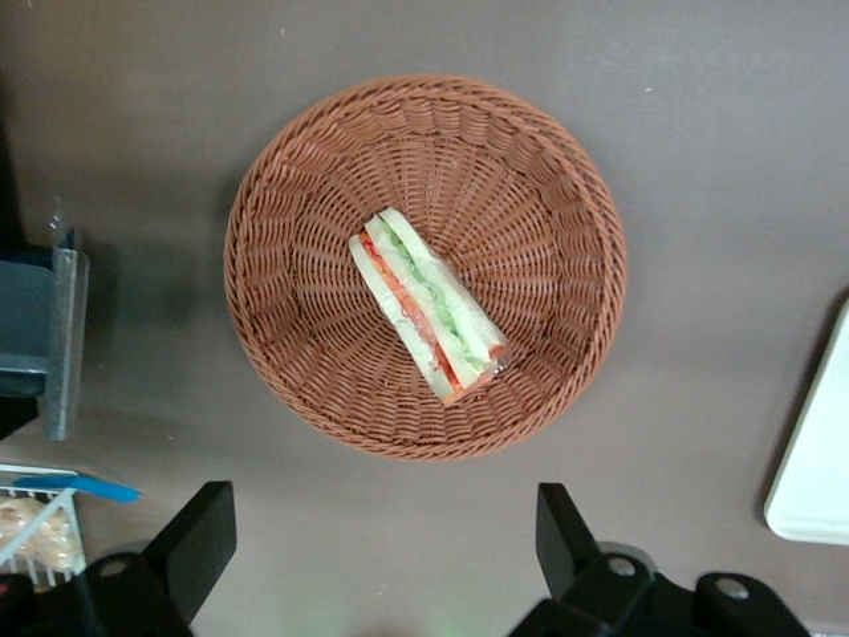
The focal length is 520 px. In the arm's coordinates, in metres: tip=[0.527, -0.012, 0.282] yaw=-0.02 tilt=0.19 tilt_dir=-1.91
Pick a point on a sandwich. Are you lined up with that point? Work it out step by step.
Sandwich: at (427, 307)
Going straight down, the gripper lands at: (424, 309)
Error right in the image ~ 0.002 m
Error up in the image ~ 0.001 m
Image right, in the arm's axes = (cos(yaw), sin(yaw)) = (cos(-0.02), sin(-0.02)) = (1.000, -0.020)
Image up, in the arm's axes = (-sin(yaw), cos(yaw)) = (0.020, 1.000)
Move = error right * image right + error up * image up = 0.002 * (1.000, -0.020) + 0.001 * (0.020, 1.000) = (0.002, 0.001) m
New position = tip + move = (0.527, -0.012) + (0.002, 0.001) = (0.529, -0.011) m
Length of the move = sqrt(0.002**2 + 0.001**2) = 0.002 m
Lined up (within 0.02 m)? 0.002 < 0.02, so yes
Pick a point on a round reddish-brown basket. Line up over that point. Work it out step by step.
Round reddish-brown basket: at (265, 266)
Going straight down, the gripper lands at: (424, 309)
Error right in the image ~ -0.128 m
Error up in the image ~ 0.013 m
Image right, in the arm's axes = (cos(yaw), sin(yaw)) = (cos(-0.02), sin(-0.02)) = (1.000, -0.020)
Image up, in the arm's axes = (-sin(yaw), cos(yaw)) = (0.020, 1.000)
Move = error right * image right + error up * image up = -0.128 * (1.000, -0.020) + 0.013 * (0.020, 1.000) = (-0.128, 0.016) m
New position = tip + move = (0.527, -0.012) + (-0.128, 0.016) = (0.399, 0.004) m
Length of the move = sqrt((-0.128)**2 + 0.016**2) = 0.129 m
Already lined up (within 0.02 m)? 0.129 >= 0.02, so no
